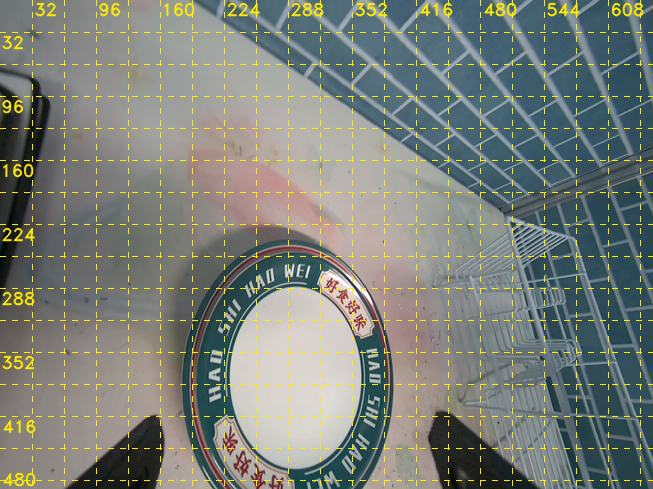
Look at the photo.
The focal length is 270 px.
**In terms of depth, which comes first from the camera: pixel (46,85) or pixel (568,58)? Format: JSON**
{"estimate": "pixel (46,85)"}

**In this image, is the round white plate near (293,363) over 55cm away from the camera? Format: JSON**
{"estimate": false}

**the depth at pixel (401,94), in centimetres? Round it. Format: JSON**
{"estimate_cm": 44}

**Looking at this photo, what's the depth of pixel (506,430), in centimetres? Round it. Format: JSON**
{"estimate_cm": 43}

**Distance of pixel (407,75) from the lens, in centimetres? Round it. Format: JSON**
{"estimate_cm": 42}

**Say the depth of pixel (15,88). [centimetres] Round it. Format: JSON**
{"estimate_cm": 14}

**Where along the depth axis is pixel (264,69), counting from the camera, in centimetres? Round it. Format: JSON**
{"estimate_cm": 32}

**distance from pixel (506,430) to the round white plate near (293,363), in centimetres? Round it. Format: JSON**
{"estimate_cm": 40}

